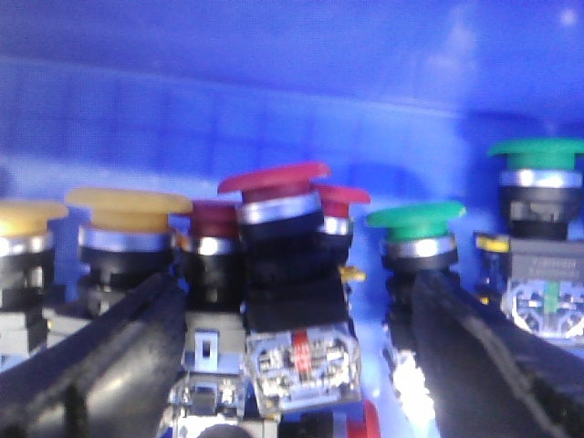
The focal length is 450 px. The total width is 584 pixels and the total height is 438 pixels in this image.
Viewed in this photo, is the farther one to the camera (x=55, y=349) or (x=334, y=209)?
(x=334, y=209)

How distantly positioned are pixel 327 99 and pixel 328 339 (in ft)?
0.34

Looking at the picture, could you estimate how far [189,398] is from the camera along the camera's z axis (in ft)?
0.52

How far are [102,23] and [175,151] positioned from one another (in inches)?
2.21

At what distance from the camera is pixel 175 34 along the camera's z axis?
15.1 cm

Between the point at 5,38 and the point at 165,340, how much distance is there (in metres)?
0.14

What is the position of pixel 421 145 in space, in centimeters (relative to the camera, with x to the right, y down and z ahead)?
(5.4, -2.3, 19.0)

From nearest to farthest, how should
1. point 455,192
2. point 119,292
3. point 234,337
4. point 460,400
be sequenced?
point 460,400 → point 119,292 → point 234,337 → point 455,192

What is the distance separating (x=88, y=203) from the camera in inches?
5.41

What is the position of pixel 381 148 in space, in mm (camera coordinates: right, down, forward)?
(38, -22, 190)

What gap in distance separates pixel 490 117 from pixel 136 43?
0.470ft

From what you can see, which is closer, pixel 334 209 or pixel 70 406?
pixel 70 406

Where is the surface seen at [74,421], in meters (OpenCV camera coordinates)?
(-0.030, 0.031, 0.063)

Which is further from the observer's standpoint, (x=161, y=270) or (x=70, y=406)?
(x=161, y=270)

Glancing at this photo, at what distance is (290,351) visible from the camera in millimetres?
134

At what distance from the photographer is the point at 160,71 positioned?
185 millimetres

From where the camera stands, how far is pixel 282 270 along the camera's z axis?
0.14m

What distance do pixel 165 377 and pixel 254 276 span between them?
4.4 cm

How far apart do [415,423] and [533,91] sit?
0.13m

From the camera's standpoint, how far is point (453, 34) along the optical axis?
130 mm

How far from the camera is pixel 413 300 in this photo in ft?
0.38

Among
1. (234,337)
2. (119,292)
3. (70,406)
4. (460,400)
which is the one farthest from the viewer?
(234,337)

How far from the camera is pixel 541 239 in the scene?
166 mm
